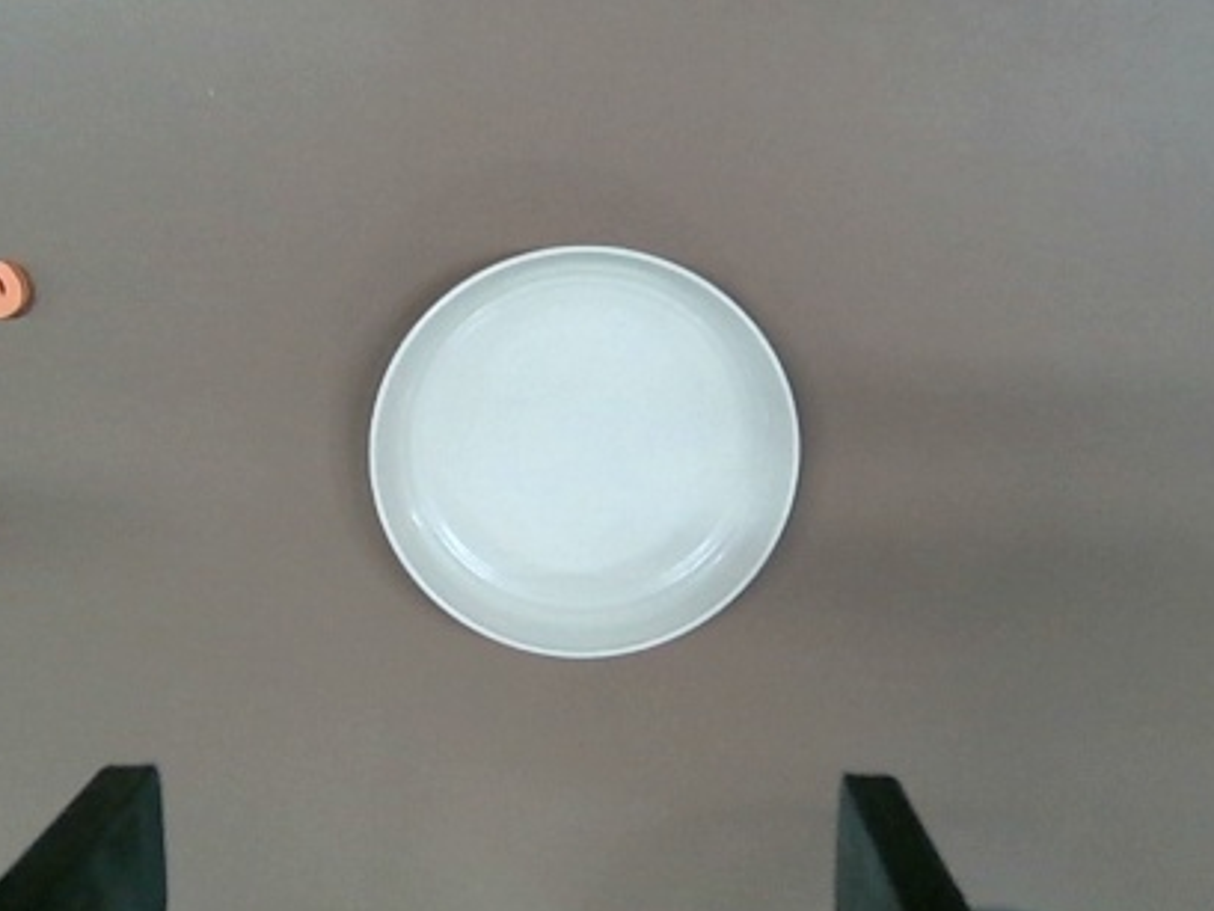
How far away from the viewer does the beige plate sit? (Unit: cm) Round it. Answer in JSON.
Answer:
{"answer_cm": 55}
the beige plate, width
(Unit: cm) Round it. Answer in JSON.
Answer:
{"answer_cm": 20}
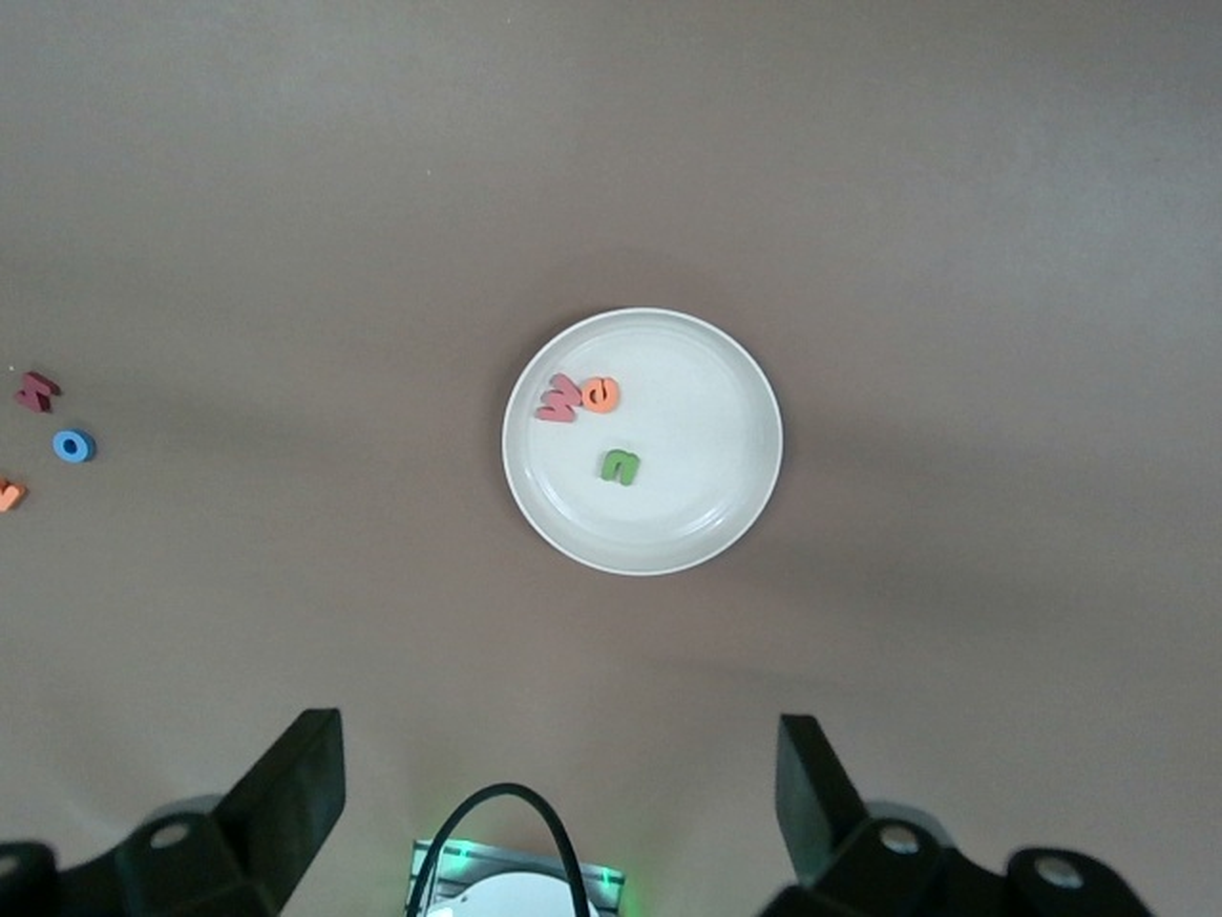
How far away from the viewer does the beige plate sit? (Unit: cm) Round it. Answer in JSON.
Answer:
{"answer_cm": 55}
